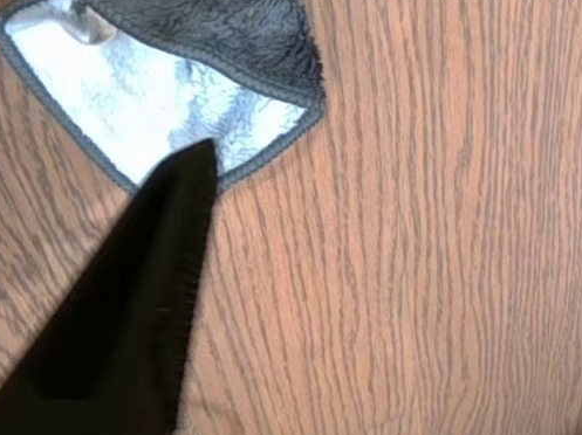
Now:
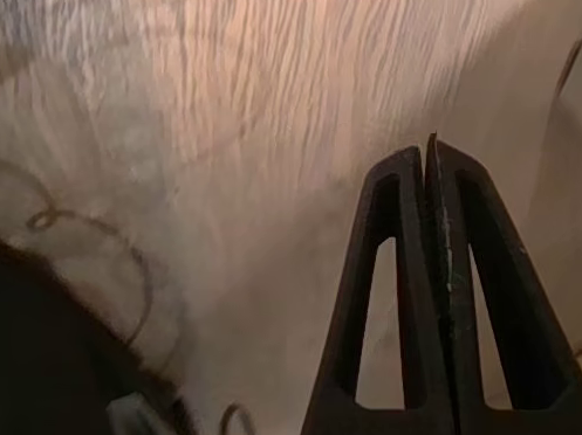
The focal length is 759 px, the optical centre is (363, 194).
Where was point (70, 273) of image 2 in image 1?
out of view
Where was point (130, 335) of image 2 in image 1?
out of view
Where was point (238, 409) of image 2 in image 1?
out of view
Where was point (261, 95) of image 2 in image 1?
out of view
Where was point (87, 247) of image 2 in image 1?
out of view
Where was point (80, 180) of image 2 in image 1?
out of view
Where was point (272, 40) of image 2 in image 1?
out of view
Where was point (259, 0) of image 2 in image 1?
out of view
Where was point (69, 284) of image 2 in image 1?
out of view
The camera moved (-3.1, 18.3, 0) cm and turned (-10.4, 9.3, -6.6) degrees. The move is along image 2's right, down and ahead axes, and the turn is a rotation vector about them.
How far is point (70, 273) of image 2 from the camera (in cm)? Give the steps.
Match in image 1: out of view, so can't triangulate
Estimated depth ≈ 58.4 cm
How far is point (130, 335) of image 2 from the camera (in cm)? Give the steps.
Match in image 1: out of view, so can't triangulate
Estimated depth ≈ 68.3 cm
